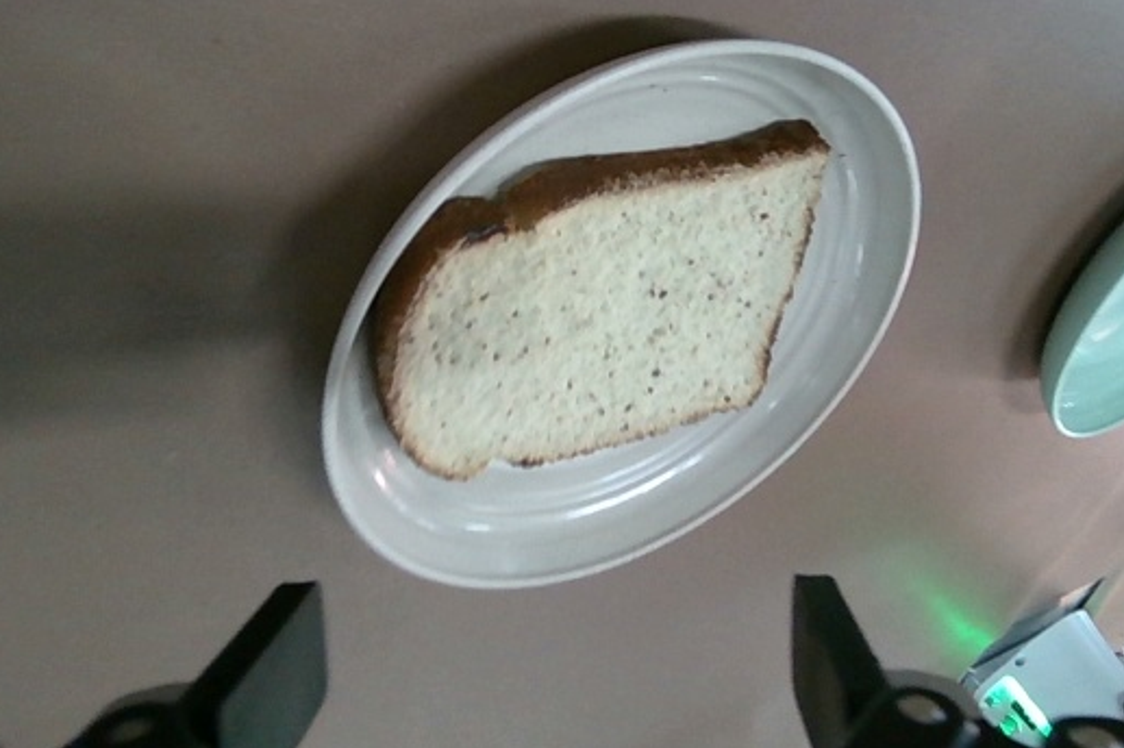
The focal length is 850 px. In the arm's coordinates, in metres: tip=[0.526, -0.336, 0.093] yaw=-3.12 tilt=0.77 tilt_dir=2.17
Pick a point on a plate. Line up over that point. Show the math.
Plate: at (511, 525)
Where the gripper would land: (431, 350)
Gap right in the image ≈ 0.014 m
Gap up in the image ≈ -0.096 m
Image right, in the arm's axes = (cos(yaw), sin(yaw)) = (cos(-3.12), sin(-3.12)) = (-1.000, -0.022)
Image up, in the arm's axes = (-sin(yaw), cos(yaw)) = (0.022, -1.000)
Move = gap right × image right + gap up × image up = 0.014 × (-1.000, -0.022) + (-0.096) × (0.022, -1.000) = (-0.016, 0.096) m
Target = tip + move = (0.526, -0.336) + (-0.016, 0.096) = (0.510, -0.240) m
Distance to move = √((-0.016)² + 0.096²) = 0.097 m
Already lined up (within 0.02 m)? 0.097 ≥ 0.02, so no
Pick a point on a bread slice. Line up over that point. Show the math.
Bread slice: at (594, 307)
Where the gripper would land: (431, 350)
Gap right in the image ≈ 0.048 m
Gap up in the image ≈ -0.008 m, ignoring height (the point only appears above the landing spot because of the viewpoint)
Image right, in the arm's axes = (cos(yaw), sin(yaw)) = (cos(-3.12), sin(-3.12)) = (-1.000, -0.022)
Image up, in the arm's axes = (-sin(yaw), cos(yaw)) = (0.022, -1.000)
Move = gap right × image right + gap up × image up = 0.048 × (-1.000, -0.022) + (-0.008) × (0.022, -1.000) = (-0.048, 0.007) m
Target = tip + move = (0.526, -0.336) + (-0.048, 0.007) = (0.478, -0.329) m
Distance to move = √((-0.048)² + 0.007²) = 0.049 m
Already lined up (within 0.02 m)? 0.049 ≥ 0.02, so no
